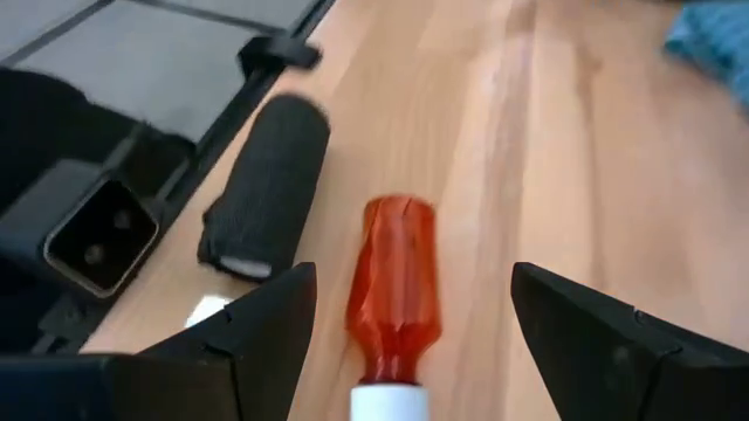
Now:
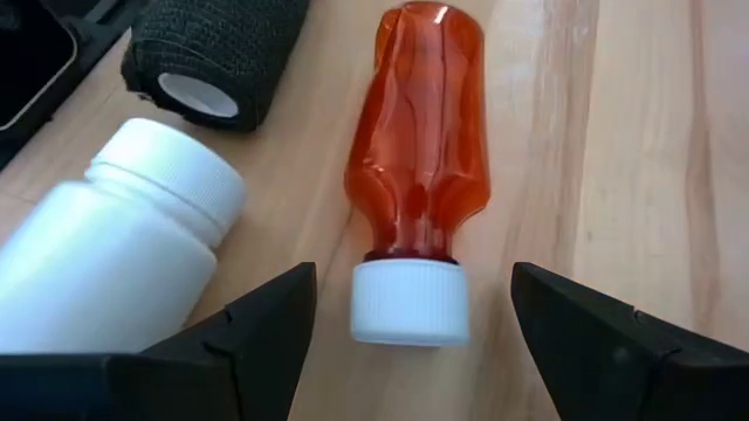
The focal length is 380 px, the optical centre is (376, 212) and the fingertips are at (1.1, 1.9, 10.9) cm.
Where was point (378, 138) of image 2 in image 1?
[365, 301]
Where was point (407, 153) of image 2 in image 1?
[384, 310]
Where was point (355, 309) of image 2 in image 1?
[353, 420]
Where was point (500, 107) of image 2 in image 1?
[452, 250]
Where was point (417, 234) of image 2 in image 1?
[393, 366]
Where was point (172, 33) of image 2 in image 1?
[233, 232]
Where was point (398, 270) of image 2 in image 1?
[381, 393]
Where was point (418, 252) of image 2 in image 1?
[394, 379]
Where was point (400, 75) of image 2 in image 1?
[379, 255]
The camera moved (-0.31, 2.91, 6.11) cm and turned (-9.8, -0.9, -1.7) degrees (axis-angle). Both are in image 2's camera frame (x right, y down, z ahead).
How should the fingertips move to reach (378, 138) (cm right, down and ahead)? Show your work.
In image 1: (365, 301)
Lens distortion: small
With the camera's turn undone = (365, 301) rotated by (9.8, 0.9, 1.7) degrees = (370, 234)
Shift in y = 234 - 138 = 96 px
Pixels from centre = 234 - 212 = 22 px
Depth = (focal length · move down - pixels from centre · move ahead) / shift = (380 · 2.91 - 22 · 6.11) / 96 = (1105.8 - 134.42) / 96 = 971.38 / 96 = 10.1 cm
Right of the camera = (x - centre x) · depth / focal length = (378 - 376) · 10.1 / 380 = 0.1 cm
Down from the camera = (y - centre y) · depth / focal length = (138 - 212) · 10.1 / 380 = -2.0 cm
From the fingertips = (right, down, depth) - fingertips = (0.1, -2.0, 10.1) - (1.1, 1.9, 10.9) = (-1.0, -3.9, -0.8) cm
Would closing now pinch that exact spot? no
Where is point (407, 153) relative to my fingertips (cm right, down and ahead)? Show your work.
In image 1: (384, 310)
Lens distortion: small
With the camera's turn undone = (384, 310) rotated by (9.8, 0.9, 1.7) degrees = (388, 243)
Shift in y = 243 - 153 = 90 px
Pixels from centre = 243 - 212 = 31 px
Depth = (focal length · move down - pixels from centre · move ahead) / shift = (380 · 2.91 - 31 · 6.11) / 90 = (1105.8 - 189.41) / 90 = 916.39 / 90 = 10.2 cm
Right of the camera = (x - centre x) · depth / focal length = (407 - 376) · 10.2 / 380 = 0.8 cm
Down from the camera = (y - centre y) · depth / focal length = (153 - 212) · 10.2 / 380 = -1.6 cm
From the fingertips = (right, down, depth) - fingertips = (0.8, -1.6, 10.2) - (1.1, 1.9, 10.9) = (-0.3, -3.5, -0.7) cm
Would closing now pinch that exact spot? no
